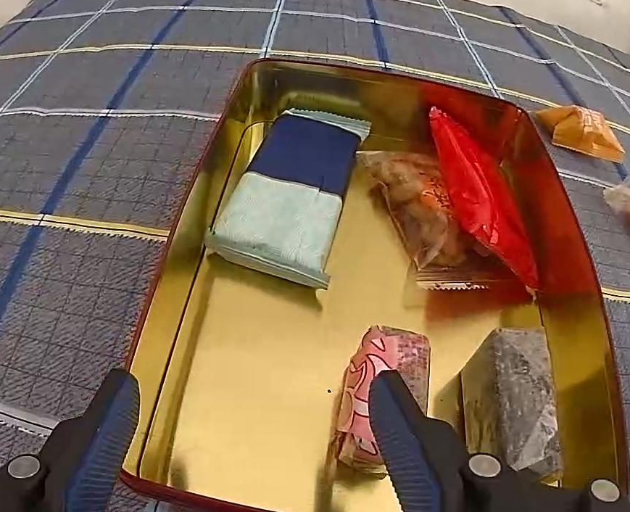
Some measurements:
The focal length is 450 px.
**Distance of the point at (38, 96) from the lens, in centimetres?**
about 30 centimeters

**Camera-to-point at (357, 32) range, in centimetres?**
about 41 centimeters

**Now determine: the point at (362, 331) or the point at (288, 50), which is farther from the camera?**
the point at (288, 50)

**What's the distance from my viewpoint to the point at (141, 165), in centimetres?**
about 25 centimeters

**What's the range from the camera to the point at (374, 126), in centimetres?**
about 28 centimeters

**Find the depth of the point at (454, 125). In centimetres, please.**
about 26 centimeters

